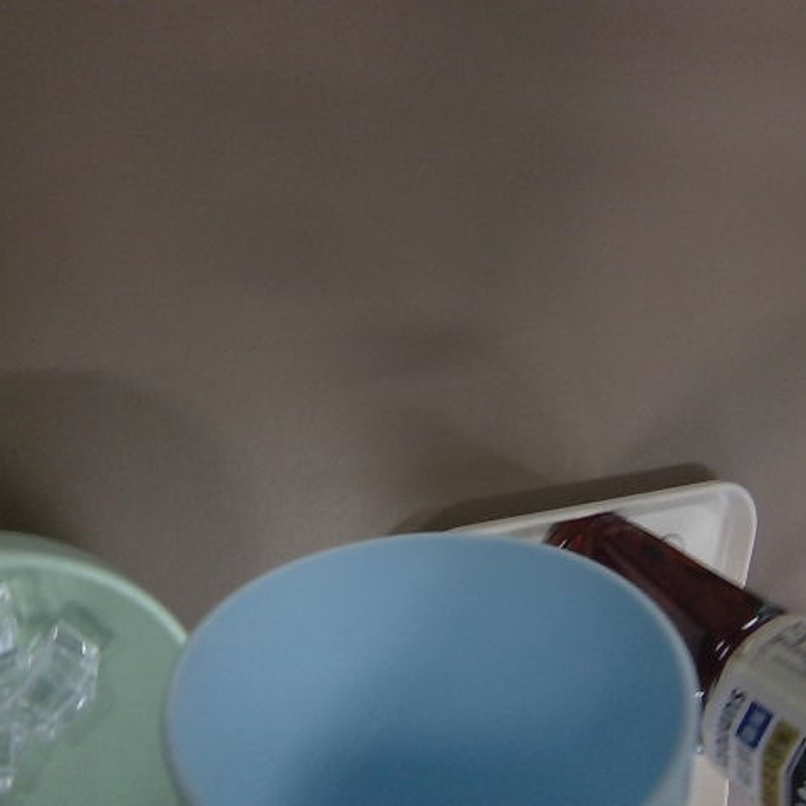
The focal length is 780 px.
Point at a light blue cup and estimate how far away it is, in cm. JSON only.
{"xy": [413, 670], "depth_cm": 16.0}
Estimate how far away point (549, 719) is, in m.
0.153
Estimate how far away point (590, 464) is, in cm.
32.2
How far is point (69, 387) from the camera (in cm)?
20.3
